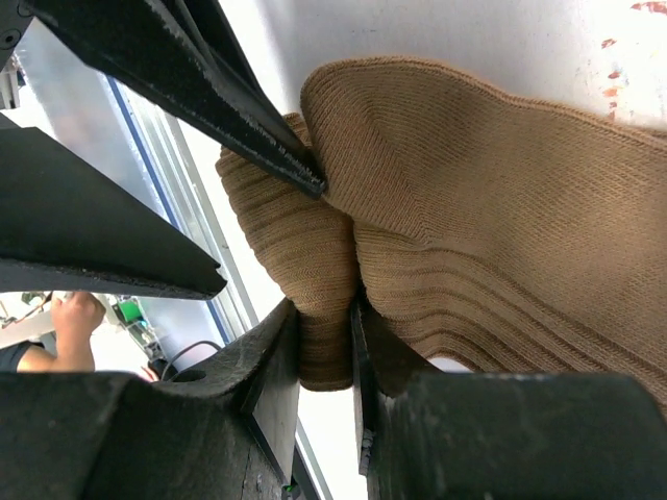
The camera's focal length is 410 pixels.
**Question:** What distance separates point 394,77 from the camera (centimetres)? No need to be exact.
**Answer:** 9 cm.

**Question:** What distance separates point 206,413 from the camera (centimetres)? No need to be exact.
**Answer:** 5 cm.

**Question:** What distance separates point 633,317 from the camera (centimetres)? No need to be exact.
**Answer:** 8 cm.

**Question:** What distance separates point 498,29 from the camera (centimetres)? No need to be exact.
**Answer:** 8 cm.

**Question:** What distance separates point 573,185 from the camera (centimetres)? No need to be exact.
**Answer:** 8 cm.

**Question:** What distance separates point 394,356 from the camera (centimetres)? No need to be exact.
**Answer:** 9 cm.

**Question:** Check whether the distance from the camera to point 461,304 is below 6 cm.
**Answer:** No.

